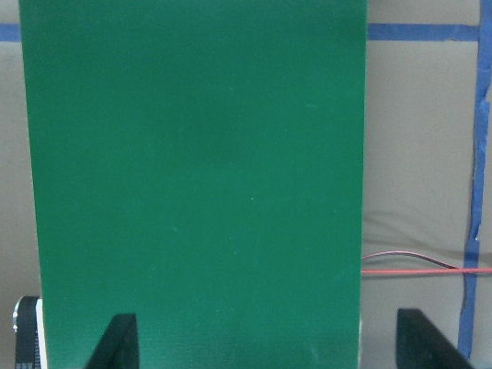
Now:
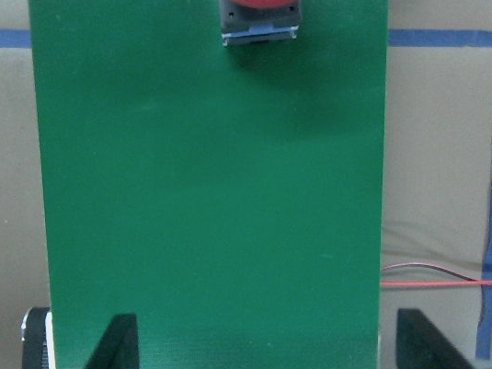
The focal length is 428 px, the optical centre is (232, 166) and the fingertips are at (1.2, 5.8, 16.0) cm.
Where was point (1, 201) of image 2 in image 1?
out of view
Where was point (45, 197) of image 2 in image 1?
[36, 188]
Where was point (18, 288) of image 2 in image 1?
[10, 277]
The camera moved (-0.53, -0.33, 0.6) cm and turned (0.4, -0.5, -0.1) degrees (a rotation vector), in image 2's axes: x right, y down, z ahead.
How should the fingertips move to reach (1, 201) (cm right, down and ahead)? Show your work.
Same point in image 1: out of view, so can't triangulate
Depth ≈ 25.6 cm
Right of the camera = (x - centre x) · depth / focal length = (1 - 232) · 25.6 / 428 = -13.8 cm
Down from the camera = (y - centre y) · depth / focal length = (201 - 166) · 25.6 / 428 = 2.1 cm
Offset = (right, down, depth) - fingertips = (-13.8, 2.1, 25.6) - (1.2, 5.8, 16.0) = (-15.0, -3.7, 9.6) cm
If I closed now, would that point be between the fingertips? no
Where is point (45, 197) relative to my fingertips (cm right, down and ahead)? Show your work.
Same point in image 1: (36, 188)
Lens distortion: small
Corrected for the turn = (36, 188) rotated by (-0.4, 0.5, 0.1) degrees = (40, 191)
Disparity in y = 191 - 197 = -6 px, too small to triangulate
Depth ≈ 18.3 cm
Right of the camera = (x - centre x) · depth / focal length = (45 - 232) · 18.3 / 428 = -8.0 cm
Down from the camera = (y - centre y) · depth / focal length = (197 - 166) · 18.3 / 428 = 1.3 cm
Offset = (right, down, depth) - fingertips = (-8.0, 1.3, 18.3) - (1.2, 5.8, 16.0) = (-9.2, -4.5, 2.3) cm
If I closed now, would that point be between the fingertips? no
